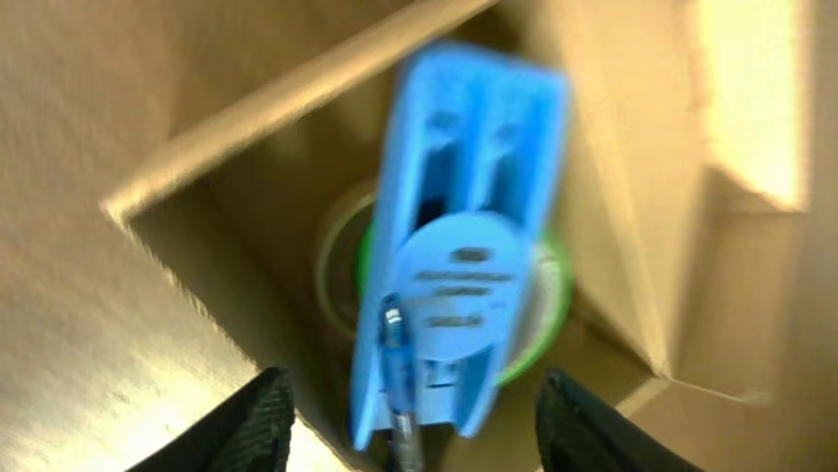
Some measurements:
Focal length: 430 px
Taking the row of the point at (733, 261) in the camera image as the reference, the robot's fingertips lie below it.
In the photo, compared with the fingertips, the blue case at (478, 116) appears higher.
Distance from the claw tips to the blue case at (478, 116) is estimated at 3.3 inches.
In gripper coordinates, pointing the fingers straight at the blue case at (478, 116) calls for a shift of 0.7 inches to the right and 1.9 inches up.
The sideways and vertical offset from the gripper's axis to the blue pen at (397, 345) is 0.3 inches to the left and 1.0 inches down.
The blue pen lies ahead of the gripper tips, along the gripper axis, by 1.7 inches.
